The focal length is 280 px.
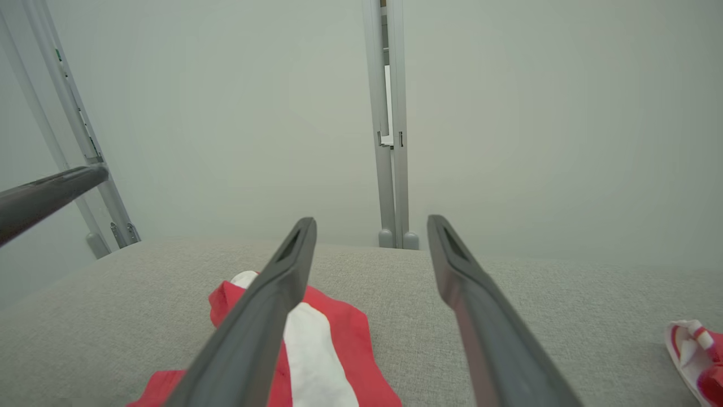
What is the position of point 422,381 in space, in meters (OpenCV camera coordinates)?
(0.049, 0.145, 0.222)

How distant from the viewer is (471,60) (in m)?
0.552

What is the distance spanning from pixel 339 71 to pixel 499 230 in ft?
1.742

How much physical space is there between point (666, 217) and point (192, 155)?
3.947 feet

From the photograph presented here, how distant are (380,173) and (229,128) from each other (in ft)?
1.465

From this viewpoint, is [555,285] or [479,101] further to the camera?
[479,101]

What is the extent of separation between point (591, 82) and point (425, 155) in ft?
1.098

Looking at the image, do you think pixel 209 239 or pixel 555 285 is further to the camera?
pixel 209 239

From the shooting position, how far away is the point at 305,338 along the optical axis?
17.9 centimetres

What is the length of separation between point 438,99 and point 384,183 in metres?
0.234

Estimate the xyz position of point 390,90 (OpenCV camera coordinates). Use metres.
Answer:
(0.066, -0.249, 0.622)

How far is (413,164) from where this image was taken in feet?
2.171

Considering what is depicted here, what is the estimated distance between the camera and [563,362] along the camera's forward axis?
0.738 feet

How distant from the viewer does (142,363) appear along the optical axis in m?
0.263

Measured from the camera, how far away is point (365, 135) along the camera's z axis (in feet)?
2.229

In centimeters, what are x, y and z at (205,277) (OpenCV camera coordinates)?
(-22.1, 10.9, 39.3)

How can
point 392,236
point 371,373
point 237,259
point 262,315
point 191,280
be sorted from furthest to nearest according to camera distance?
1. point 392,236
2. point 237,259
3. point 191,280
4. point 371,373
5. point 262,315

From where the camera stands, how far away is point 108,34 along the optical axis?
2.530 ft

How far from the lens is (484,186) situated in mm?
635

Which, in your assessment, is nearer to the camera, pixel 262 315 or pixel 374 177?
pixel 262 315

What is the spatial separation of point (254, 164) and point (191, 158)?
22.7 centimetres

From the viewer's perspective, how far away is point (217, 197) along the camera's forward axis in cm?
88.1

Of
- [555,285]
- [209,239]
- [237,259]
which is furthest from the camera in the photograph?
[209,239]
